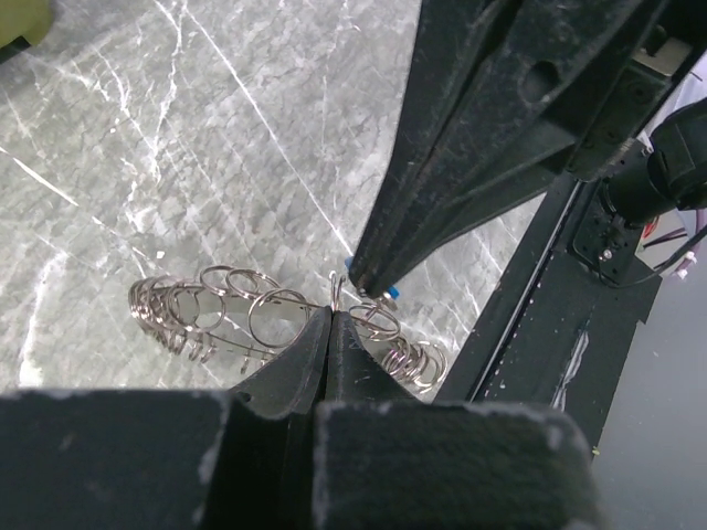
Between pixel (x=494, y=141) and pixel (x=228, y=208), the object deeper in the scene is pixel (x=228, y=208).
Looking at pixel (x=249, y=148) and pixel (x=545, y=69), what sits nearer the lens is pixel (x=545, y=69).
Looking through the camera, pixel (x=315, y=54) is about 452 millimetres away.
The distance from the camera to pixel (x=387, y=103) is 456 millimetres.
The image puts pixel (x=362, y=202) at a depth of 411 millimetres.
